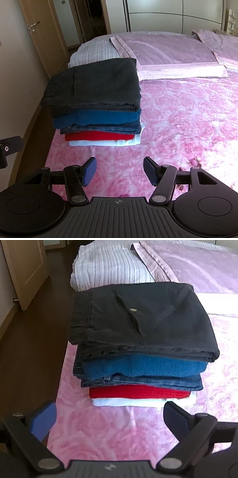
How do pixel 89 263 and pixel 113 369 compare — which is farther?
pixel 89 263

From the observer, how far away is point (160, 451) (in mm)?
416

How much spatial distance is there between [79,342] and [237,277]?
785 millimetres

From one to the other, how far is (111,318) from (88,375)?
4.82 inches

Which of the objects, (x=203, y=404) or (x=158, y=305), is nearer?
(x=158, y=305)

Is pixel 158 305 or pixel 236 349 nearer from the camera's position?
pixel 158 305

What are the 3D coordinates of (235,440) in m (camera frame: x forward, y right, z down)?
(0.070, 0.047, 0.033)

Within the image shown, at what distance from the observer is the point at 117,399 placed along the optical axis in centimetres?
48.4

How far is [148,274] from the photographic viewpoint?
2.565 ft

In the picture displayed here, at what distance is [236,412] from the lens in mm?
485

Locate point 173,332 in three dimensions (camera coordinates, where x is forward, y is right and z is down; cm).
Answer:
(37.4, 10.2, -4.8)

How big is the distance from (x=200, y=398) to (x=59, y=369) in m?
0.930

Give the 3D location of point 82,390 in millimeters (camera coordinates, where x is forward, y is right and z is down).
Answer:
(526, -94, 82)

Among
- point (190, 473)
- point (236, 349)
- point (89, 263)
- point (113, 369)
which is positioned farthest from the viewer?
point (89, 263)

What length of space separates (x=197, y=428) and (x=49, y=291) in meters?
2.044

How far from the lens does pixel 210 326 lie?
402mm

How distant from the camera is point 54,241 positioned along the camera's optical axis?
2.668m

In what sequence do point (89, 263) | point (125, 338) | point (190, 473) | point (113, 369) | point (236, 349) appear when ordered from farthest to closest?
point (89, 263) → point (236, 349) → point (113, 369) → point (125, 338) → point (190, 473)

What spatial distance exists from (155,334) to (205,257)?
682 millimetres

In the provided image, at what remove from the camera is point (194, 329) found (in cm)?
38.7

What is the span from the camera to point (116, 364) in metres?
0.399

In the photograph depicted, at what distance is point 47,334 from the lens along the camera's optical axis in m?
1.465

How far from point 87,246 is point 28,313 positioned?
0.899 m
